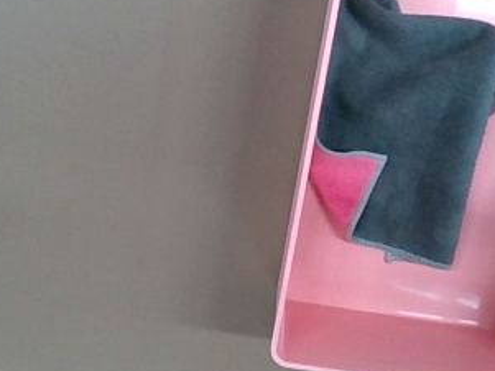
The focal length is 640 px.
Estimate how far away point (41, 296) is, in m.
0.582
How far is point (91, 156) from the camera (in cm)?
55.2
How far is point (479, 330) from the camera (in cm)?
56.6
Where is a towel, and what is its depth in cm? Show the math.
Position in the image: (418, 81)
Endpoints: (351, 238), (443, 17)
Span in the image = sqrt((443 - 351)**2 + (238 - 17)**2) = 239 px
True span ~ 19.7 cm
Depth = focal length * true span / span in the image = 640 * 19.7 / 239 = 52.8 cm
